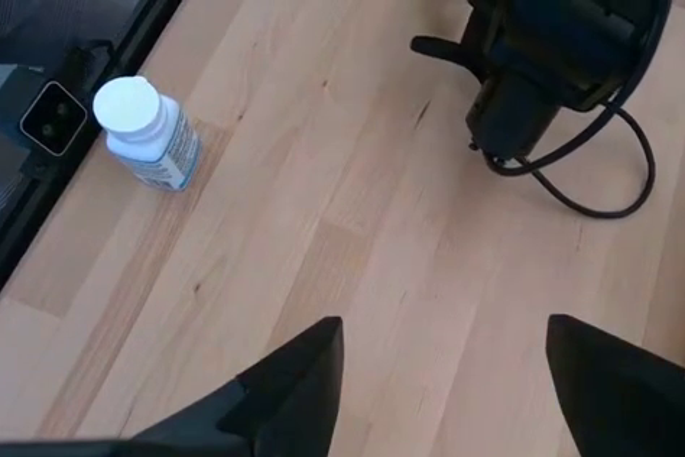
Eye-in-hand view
The white cap has a width of four centimetres.
The longest side of the white bottle is approximately eight centimetres.
Width-wise, the white bottle comes in at five centimetres.
